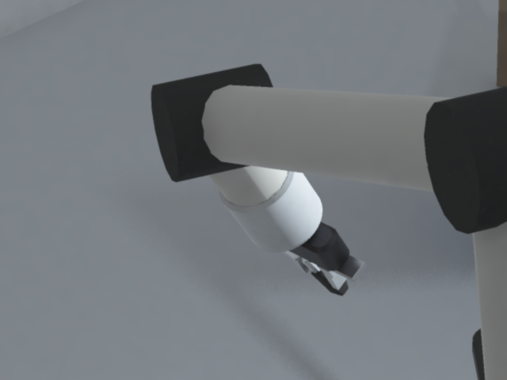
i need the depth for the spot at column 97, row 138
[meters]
about 3.79 m
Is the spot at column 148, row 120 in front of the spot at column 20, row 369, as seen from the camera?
no
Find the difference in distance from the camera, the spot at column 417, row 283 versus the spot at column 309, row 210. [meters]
about 2.05 m
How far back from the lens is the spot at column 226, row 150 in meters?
about 1.02 m
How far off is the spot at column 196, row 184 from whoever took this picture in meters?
about 3.57 m
